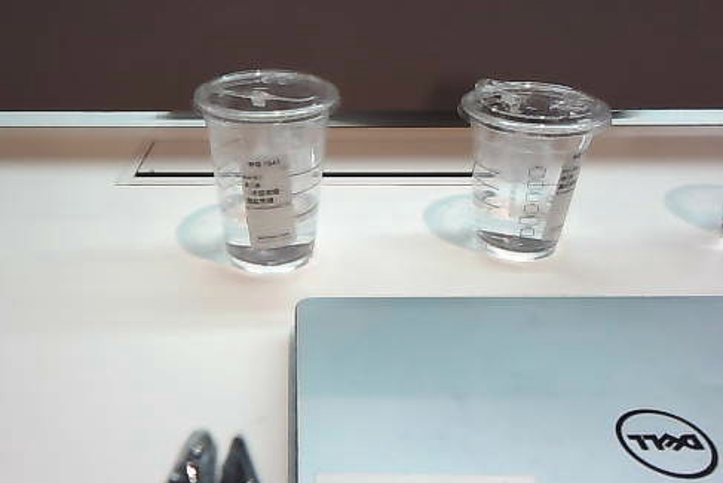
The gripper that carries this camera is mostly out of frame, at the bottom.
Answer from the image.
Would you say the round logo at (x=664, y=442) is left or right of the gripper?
right
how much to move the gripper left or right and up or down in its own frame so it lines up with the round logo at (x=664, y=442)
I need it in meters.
0.175 m to the right; 0.162 m down
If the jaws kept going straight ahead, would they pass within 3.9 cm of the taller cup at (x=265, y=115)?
nope
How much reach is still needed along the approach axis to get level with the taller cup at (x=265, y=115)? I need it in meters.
0.317 m
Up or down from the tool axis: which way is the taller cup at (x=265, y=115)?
down
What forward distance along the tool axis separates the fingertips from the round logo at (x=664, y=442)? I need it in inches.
5.7 in
